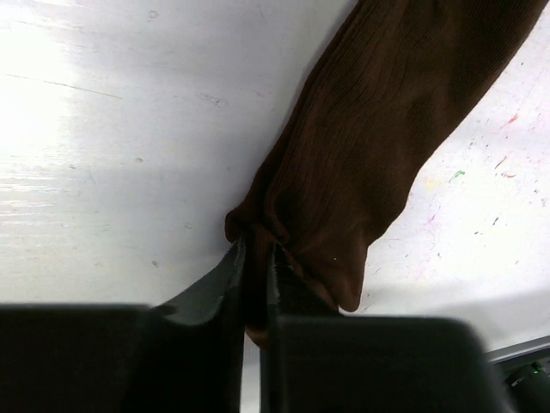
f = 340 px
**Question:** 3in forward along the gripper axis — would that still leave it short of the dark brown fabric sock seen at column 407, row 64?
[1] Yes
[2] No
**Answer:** 2

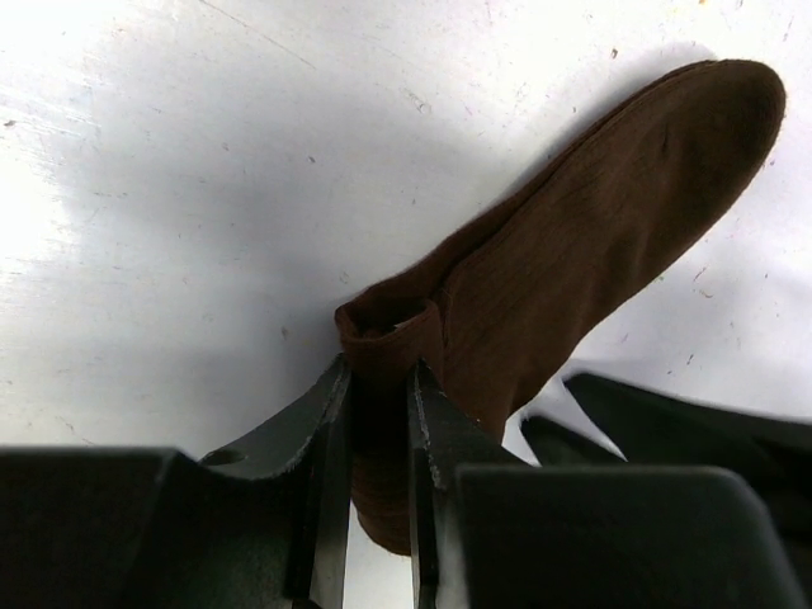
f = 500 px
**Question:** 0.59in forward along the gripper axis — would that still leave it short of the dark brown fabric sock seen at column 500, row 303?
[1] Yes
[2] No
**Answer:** 1

